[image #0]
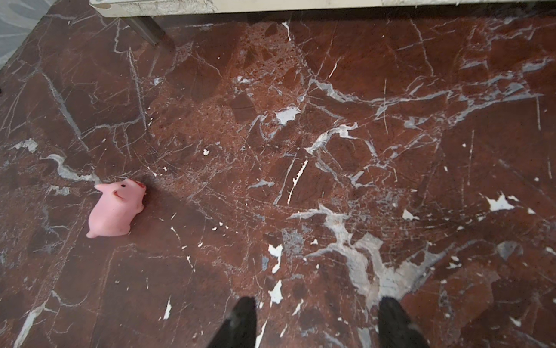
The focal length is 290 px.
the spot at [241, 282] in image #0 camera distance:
20.7cm.
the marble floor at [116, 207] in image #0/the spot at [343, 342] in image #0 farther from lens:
The marble floor at [116, 207] in image #0.
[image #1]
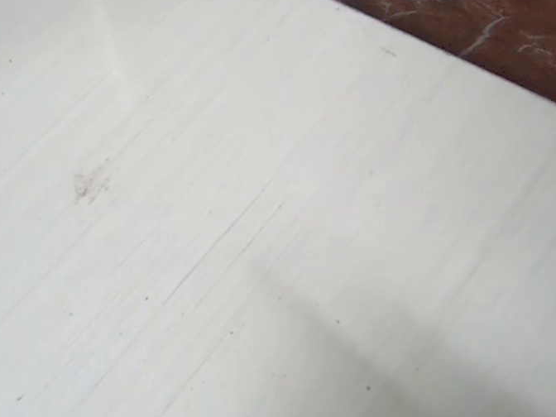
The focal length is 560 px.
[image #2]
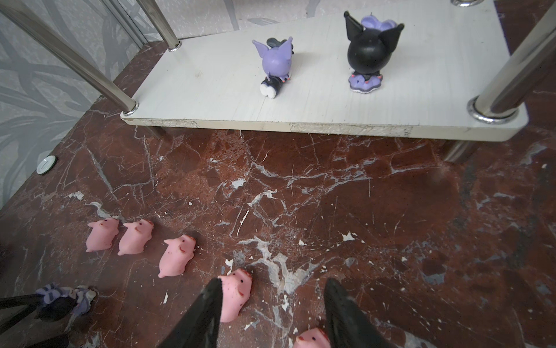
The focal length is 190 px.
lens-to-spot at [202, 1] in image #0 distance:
23.6cm.
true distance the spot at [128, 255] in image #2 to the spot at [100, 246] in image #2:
4.5cm.
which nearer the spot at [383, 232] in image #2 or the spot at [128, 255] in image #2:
The spot at [383, 232] in image #2.
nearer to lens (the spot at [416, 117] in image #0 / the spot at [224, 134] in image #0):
The spot at [416, 117] in image #0.
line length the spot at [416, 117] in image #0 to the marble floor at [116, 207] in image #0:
23.7cm.
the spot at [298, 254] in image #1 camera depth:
16.6cm.
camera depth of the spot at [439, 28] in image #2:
21.7cm.
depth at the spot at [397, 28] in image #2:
15.0cm.
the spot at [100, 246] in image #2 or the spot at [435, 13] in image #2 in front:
The spot at [435, 13] in image #2.
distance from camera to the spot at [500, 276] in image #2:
16.3cm.
